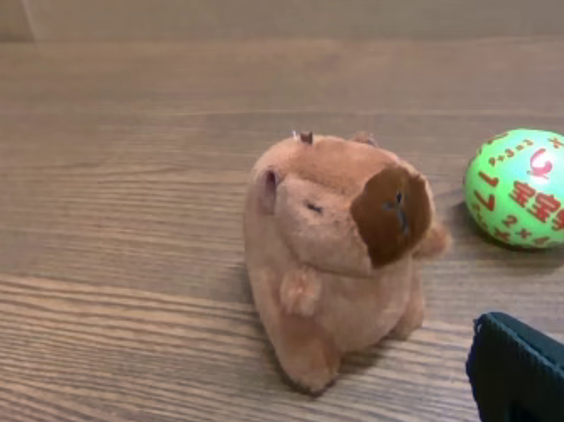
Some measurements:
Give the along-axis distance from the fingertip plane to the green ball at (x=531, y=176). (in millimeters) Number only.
171

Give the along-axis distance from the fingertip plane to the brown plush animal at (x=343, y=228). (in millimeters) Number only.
103

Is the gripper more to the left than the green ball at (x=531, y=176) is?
yes

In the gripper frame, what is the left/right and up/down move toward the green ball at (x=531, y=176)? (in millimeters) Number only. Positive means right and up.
[165, -68]

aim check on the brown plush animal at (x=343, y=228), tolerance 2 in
no

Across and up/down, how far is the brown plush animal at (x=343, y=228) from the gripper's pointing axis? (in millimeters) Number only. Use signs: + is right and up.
[53, -52]

